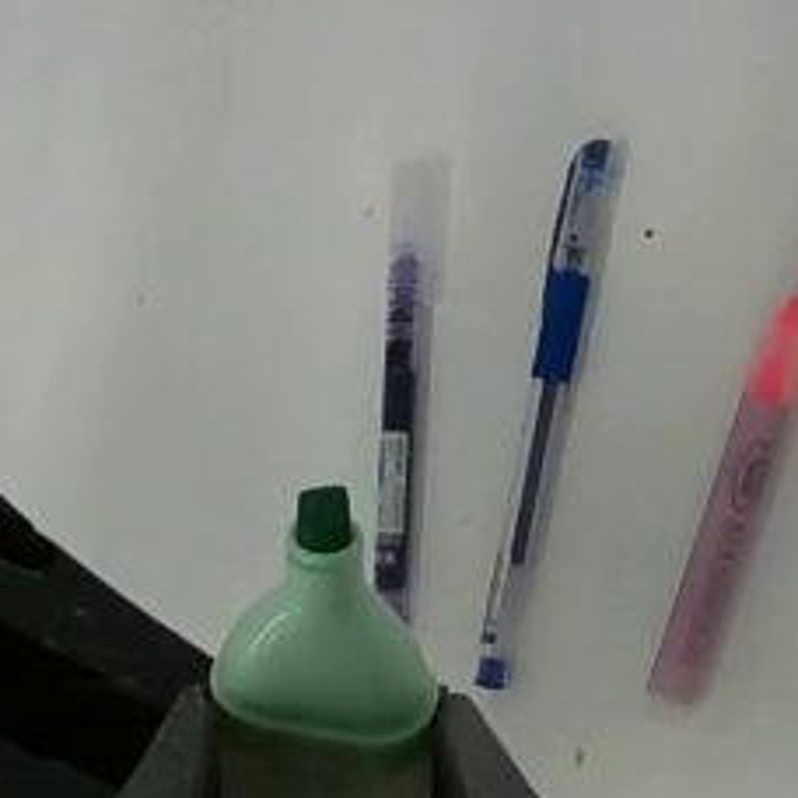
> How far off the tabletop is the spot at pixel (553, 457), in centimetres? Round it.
roughly 0 cm
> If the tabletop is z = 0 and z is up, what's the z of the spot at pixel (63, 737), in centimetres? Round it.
roughly 20 cm
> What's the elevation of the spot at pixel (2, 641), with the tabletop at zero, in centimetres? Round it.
roughly 21 cm
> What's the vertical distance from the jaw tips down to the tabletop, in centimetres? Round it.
roughly 19 cm
